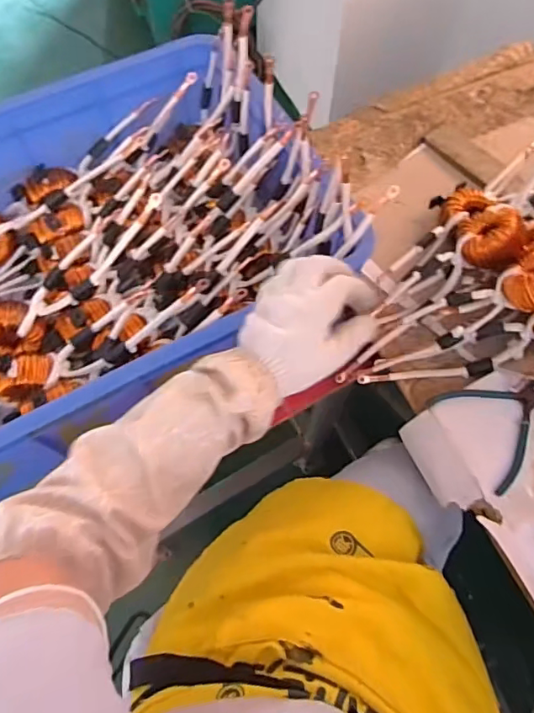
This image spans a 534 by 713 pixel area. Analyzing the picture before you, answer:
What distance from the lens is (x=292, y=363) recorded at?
42.8 cm

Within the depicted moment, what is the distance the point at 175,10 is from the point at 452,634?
183.3 centimetres

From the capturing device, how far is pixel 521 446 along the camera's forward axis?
0.598 metres

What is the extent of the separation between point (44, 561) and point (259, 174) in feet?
1.583

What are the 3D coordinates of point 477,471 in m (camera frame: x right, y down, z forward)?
(0.234, 0.128, 0.584)

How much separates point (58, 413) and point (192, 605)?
8.95 inches

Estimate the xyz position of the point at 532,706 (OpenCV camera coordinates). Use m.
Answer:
(0.538, 0.706, 1.084)

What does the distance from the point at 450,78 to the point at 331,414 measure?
0.713 meters

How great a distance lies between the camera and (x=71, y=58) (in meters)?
1.927

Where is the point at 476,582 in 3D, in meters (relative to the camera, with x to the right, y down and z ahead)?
(0.464, 0.500, 1.176)

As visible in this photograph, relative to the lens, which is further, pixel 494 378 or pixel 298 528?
pixel 494 378

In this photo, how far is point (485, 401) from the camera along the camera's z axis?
61.6cm

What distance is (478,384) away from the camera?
0.638 metres

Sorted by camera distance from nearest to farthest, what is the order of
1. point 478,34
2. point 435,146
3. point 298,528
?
1. point 298,528
2. point 435,146
3. point 478,34

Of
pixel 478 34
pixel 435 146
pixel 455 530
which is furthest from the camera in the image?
pixel 478 34

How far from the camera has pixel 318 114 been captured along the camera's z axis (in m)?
1.516

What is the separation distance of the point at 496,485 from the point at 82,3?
7.503 feet

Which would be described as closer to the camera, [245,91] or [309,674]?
[309,674]

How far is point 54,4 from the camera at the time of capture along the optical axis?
6.414ft

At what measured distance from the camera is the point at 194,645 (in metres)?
0.481

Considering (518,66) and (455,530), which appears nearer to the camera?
(455,530)

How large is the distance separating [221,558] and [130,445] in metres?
0.229

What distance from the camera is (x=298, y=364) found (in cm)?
42.9
